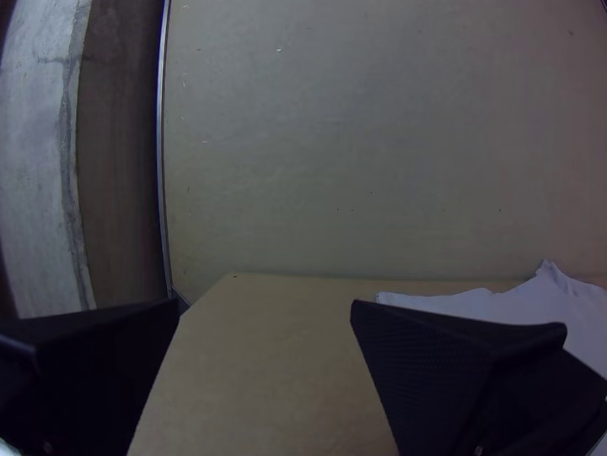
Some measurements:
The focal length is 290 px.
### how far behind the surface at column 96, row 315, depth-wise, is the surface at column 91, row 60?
12.9 inches

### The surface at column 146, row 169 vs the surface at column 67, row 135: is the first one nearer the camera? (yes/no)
no

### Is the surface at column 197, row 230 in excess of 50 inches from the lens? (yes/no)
no

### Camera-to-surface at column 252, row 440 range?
7.2 inches

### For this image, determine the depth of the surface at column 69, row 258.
16.8 inches

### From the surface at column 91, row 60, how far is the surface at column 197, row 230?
17.5 inches

